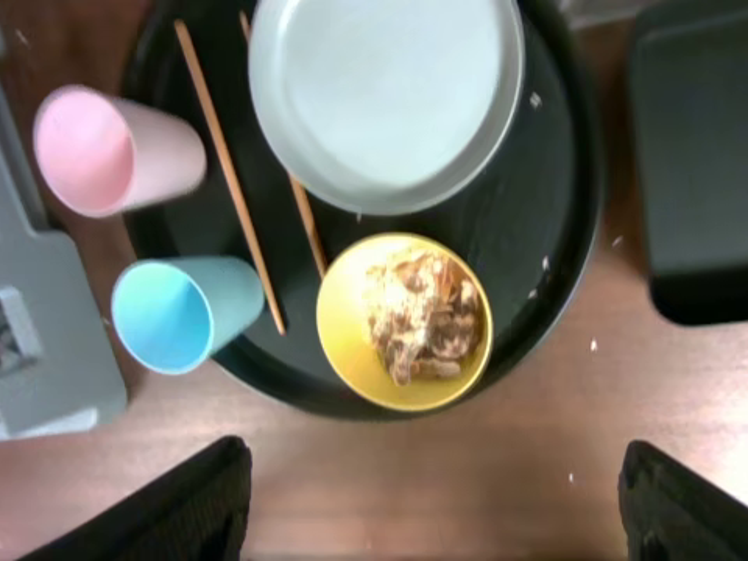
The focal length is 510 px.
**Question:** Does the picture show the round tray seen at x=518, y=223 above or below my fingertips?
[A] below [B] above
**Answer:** B

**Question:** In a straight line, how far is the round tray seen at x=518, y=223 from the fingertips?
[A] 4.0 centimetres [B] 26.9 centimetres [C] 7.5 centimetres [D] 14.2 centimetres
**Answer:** B

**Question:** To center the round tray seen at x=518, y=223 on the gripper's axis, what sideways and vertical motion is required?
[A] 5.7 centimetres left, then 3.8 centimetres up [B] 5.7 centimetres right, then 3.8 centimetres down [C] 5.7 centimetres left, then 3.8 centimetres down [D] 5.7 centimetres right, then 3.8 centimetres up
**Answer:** B

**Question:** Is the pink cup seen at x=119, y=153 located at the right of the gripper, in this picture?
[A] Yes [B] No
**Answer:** B

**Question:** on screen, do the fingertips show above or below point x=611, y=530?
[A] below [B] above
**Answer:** B

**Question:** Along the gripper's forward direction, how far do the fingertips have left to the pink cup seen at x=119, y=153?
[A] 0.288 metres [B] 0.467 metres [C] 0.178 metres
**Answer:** A

